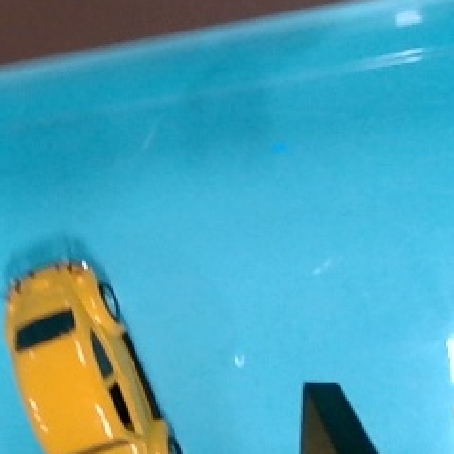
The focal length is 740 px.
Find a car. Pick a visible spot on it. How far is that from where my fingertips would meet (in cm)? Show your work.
Where the fingertips would meet: at (91, 397), depth: about 16.4 cm
Car: at (92, 392), depth: about 28.7 cm
Ahead = object depth - fingertip depth = 28.7 - 16.4 = 12.3 cm
Right of the fingertips: about -0.8 cm
Down from the fingertips: about 4.3 cm
Distance = sqrt(ahead^2 + right^2 + down^2) = sqrt(12.3^2 + (-0.8)^2 + 4.3^2) = 13.1 cm
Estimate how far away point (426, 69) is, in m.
0.29
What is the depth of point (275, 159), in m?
0.30
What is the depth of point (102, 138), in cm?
31.3
